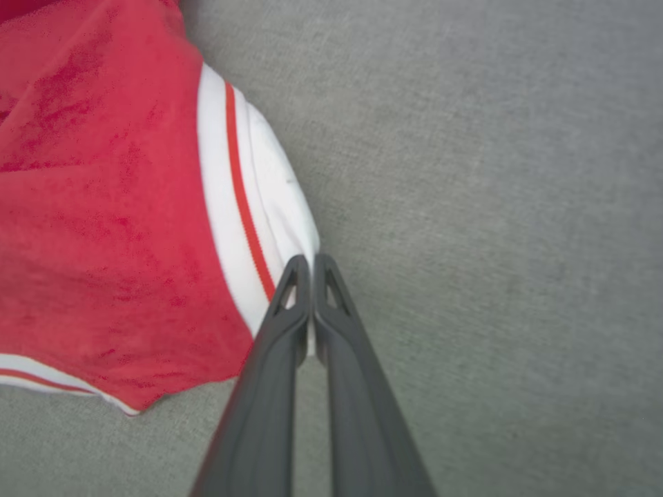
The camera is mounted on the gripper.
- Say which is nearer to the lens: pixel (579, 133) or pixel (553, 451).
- pixel (553, 451)
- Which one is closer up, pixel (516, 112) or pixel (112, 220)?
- pixel (112, 220)
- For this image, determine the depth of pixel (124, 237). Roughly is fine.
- about 13 cm
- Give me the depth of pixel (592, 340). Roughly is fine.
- about 14 cm
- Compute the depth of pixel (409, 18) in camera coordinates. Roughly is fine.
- about 17 cm
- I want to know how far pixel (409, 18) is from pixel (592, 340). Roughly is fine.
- about 17 cm
